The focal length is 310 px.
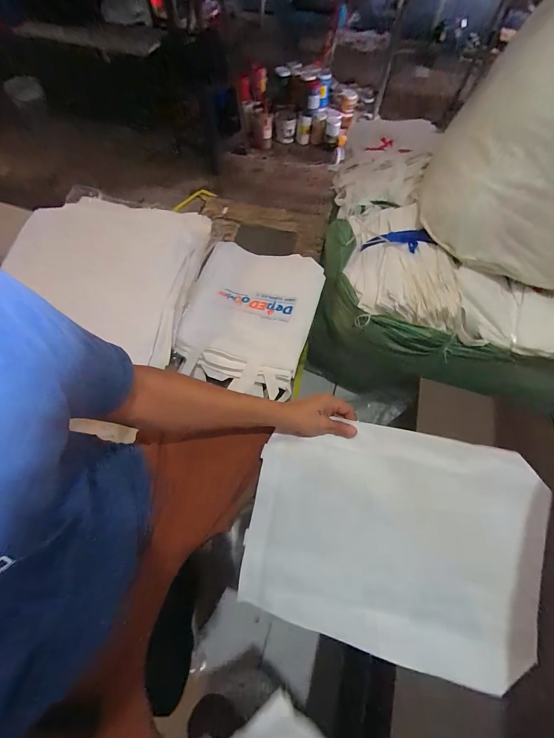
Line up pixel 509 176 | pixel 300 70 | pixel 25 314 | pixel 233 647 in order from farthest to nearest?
pixel 300 70, pixel 233 647, pixel 509 176, pixel 25 314

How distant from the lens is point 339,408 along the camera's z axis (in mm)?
524

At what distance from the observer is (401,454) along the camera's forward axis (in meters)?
0.501

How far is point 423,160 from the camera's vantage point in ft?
3.428

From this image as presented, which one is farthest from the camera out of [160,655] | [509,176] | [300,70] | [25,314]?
[300,70]

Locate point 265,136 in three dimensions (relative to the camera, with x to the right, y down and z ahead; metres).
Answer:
(-0.078, -1.569, 2.053)

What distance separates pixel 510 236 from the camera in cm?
74.4

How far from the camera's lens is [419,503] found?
487 millimetres

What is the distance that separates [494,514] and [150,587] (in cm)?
52.8

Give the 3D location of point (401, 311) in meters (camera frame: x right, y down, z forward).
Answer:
(0.316, -0.147, 0.772)

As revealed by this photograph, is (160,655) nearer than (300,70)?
Yes

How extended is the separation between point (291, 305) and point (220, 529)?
565 mm

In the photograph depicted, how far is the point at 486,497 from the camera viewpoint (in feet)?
1.490

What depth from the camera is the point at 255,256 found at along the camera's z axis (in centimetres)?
99.2

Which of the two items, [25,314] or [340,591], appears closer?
[25,314]

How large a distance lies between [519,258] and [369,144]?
33.39 inches

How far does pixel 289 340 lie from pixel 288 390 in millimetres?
120

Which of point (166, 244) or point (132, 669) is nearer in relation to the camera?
point (132, 669)

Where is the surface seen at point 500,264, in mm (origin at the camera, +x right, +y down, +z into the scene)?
(577, -271, 786)

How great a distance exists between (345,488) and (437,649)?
23.3 centimetres

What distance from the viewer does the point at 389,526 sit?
1.615ft

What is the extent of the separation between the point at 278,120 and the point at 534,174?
181.2 cm

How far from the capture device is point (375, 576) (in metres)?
0.469
